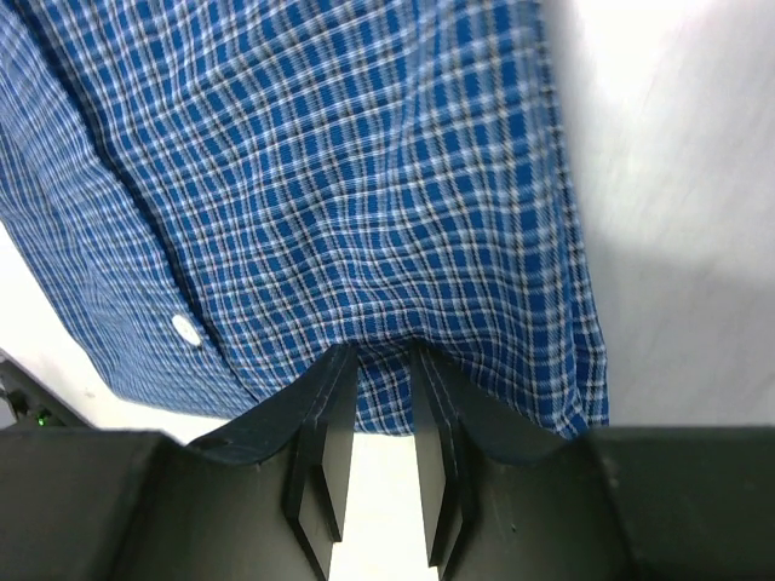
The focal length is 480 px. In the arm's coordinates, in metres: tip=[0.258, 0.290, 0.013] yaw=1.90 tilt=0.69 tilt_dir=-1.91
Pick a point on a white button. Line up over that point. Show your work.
White button: pixel (185, 331)
Where the gripper would land: (379, 345)
Error right in the picture ≈ -0.089 m
Error up in the picture ≈ -0.020 m (measured parallel to the ground, though from here the point appears above the landing spot)
Picture right, in the arm's axes = (cos(yaw), sin(yaw)) = (cos(1.90), sin(1.90)) = (-0.323, 0.946)
Picture up, in the arm's axes = (-sin(yaw), cos(yaw)) = (-0.946, -0.323)
Move = error right × picture right + error up × picture up = -0.089 × (-0.323, 0.946) + (-0.020) × (-0.946, -0.323) = (0.048, -0.078) m
New position = tip + move = (0.258, 0.290) + (0.048, -0.078) = (0.306, 0.212) m
Distance to move = √(0.048² + (-0.078)²) = 0.092 m
Lined up already (within 0.02 m)? 0.092 ≥ 0.02, so no
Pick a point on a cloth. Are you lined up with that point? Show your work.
Cloth: pixel (339, 182)
Where the gripper would land: (379, 345)
Error right in the picture ≈ -0.014 m
Error up in the picture ≈ 0.050 m
Picture right, in the arm's axes = (cos(yaw), sin(yaw)) = (cos(1.90), sin(1.90)) = (-0.323, 0.946)
Picture up, in the arm's axes = (-sin(yaw), cos(yaw)) = (-0.946, -0.323)
Move = error right × picture right + error up × picture up = -0.014 × (-0.323, 0.946) + 0.050 × (-0.946, -0.323) = (-0.043, -0.029) m
New position = tip + move = (0.258, 0.290) + (-0.043, -0.029) = (0.215, 0.261) m
Distance to move = √((-0.043)² + (-0.029)²) = 0.052 m
Lined up (within 0.02 m)? 0.052 ≥ 0.02, so no
